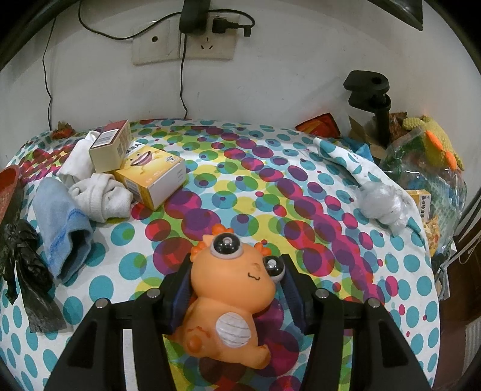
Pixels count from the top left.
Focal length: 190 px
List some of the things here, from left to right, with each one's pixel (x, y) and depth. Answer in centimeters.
1. small beige box: [107, 153]; 13.4 cm
2. yellow cardboard box: [152, 174]; 15.0 cm
3. red snack packet: [324, 125]; 29.7 cm
4. crumpled clear plastic bag: [385, 203]; 15.6 cm

